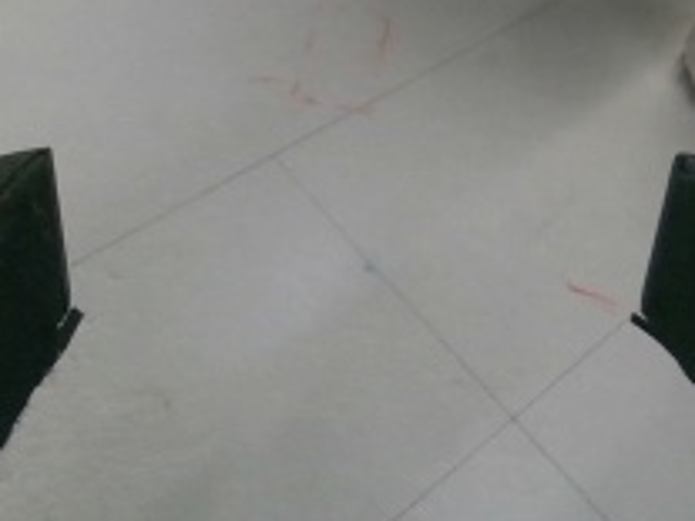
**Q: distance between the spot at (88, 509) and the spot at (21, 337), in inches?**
I'd say 2.8 in.

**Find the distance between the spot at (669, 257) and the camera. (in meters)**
Around 0.096 m.

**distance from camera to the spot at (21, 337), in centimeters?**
About 8.6 cm.

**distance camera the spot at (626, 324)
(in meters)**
Somewhere near 0.187 m.

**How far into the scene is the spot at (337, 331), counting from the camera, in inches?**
It's 6.9 in away.

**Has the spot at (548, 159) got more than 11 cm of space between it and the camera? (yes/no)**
Yes.

